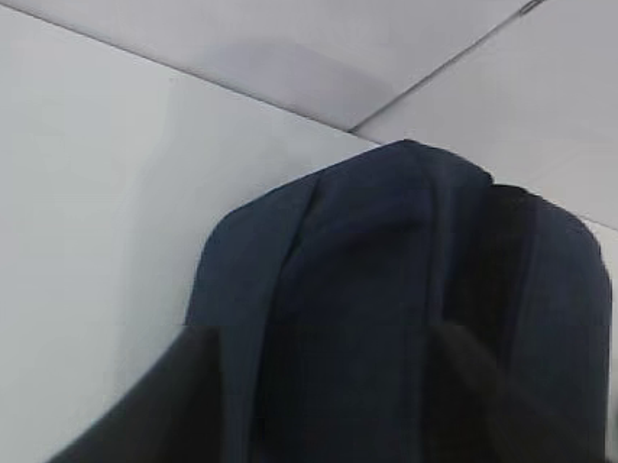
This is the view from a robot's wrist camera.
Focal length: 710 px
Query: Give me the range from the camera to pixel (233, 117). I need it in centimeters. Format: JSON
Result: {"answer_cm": 35.6}
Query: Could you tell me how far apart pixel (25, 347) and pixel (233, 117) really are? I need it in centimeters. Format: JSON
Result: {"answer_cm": 14.6}
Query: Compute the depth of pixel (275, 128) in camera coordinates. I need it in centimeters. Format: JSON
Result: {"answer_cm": 36.8}
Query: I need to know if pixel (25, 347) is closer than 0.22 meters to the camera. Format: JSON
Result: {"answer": false}
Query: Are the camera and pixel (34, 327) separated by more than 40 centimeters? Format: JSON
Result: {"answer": false}
